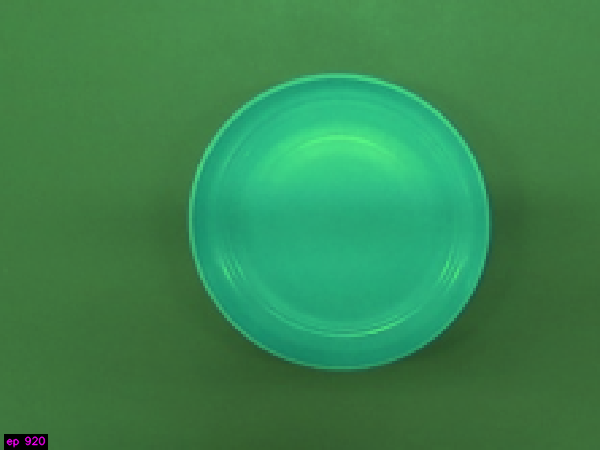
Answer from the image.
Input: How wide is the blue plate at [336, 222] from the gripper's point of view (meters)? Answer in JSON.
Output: {"estimate_m": 0.199}
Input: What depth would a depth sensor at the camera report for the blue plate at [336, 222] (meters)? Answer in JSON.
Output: {"estimate_m": 0.487}
